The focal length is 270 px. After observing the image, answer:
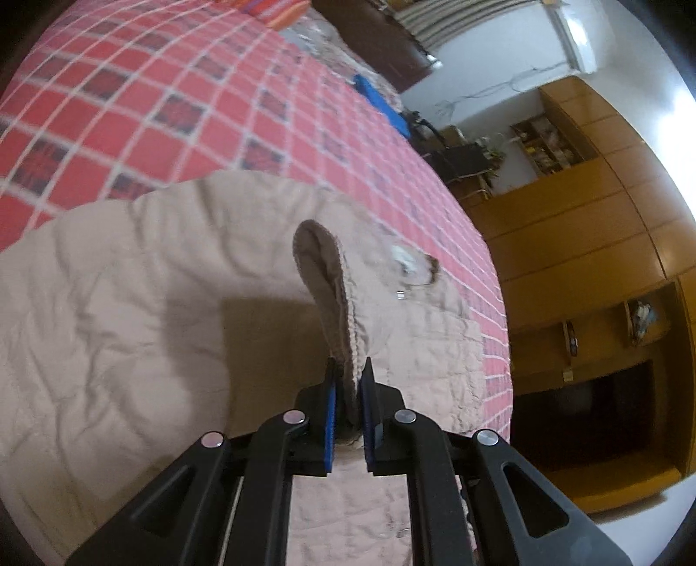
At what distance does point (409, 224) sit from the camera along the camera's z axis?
392 millimetres

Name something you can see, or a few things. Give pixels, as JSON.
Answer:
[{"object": "sleeve cuff", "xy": [331, 296]}]

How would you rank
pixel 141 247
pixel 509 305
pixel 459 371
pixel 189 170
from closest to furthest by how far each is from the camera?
pixel 141 247 < pixel 189 170 < pixel 459 371 < pixel 509 305

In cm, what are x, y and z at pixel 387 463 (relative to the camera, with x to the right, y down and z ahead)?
(1.1, 4.5, 6.3)

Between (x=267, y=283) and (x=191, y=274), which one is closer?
(x=191, y=274)

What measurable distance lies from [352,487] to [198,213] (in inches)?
9.01

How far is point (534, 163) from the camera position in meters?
1.991

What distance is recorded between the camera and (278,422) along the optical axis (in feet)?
0.237

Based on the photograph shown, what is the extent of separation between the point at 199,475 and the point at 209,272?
11.9cm

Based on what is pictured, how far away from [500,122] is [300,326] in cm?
334.5

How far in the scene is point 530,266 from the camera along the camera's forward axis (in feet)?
4.984

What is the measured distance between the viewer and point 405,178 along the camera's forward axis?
44.5 cm

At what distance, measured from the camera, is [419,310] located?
1.059 feet

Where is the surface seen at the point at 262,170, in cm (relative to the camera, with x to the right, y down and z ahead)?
(-7.5, -11.2, 20.5)

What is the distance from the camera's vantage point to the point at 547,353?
145.7 cm

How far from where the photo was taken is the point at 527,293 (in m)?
1.503

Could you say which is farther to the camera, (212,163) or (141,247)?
(212,163)

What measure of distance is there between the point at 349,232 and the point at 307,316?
0.103 meters
